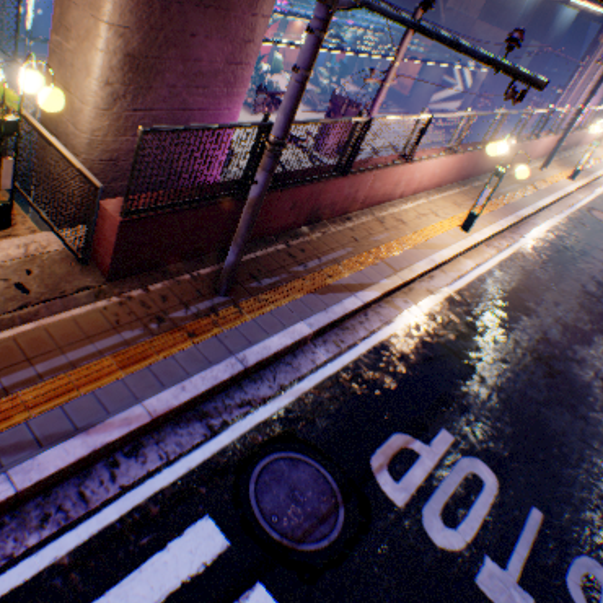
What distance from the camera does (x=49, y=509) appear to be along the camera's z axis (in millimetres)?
4695

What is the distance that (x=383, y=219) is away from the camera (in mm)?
11350

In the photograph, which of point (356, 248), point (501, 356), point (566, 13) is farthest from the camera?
point (566, 13)

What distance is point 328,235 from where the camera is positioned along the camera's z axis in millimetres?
9870

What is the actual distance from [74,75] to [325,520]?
6.36 m

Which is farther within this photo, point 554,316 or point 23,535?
point 554,316

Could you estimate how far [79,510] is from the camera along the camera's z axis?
4.78 m

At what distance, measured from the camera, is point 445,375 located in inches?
325

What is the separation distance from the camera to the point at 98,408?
5.35m

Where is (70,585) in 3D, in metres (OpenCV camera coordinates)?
(-1.84, 2.20, 4.38)

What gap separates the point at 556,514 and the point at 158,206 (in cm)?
620

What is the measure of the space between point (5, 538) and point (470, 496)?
4933mm

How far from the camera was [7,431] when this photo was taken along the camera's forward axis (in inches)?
190

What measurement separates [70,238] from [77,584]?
405 centimetres

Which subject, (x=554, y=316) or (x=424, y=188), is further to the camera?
(x=424, y=188)

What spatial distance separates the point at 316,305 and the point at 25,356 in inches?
161

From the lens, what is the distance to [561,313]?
37.3ft

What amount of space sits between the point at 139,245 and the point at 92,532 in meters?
3.31

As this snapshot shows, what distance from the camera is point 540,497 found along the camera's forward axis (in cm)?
707

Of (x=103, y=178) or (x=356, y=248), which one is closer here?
(x=103, y=178)

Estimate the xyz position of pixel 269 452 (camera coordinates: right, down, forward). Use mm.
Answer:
(-371, 1605, 6016)

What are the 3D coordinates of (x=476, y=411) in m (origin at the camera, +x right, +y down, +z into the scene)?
(2.48, 1.50, 7.89)

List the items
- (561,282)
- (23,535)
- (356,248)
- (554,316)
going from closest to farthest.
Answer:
(23,535)
(356,248)
(554,316)
(561,282)
